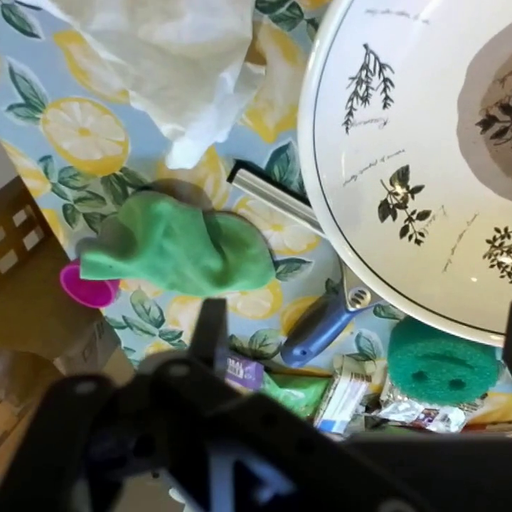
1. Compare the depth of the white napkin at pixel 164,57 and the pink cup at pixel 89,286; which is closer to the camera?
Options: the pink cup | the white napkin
the white napkin
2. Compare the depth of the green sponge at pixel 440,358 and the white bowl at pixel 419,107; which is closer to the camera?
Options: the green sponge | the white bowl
the white bowl
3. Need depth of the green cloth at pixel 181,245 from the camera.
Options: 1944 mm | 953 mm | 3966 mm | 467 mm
467 mm
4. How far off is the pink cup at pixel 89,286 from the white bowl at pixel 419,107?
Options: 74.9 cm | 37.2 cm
37.2 cm
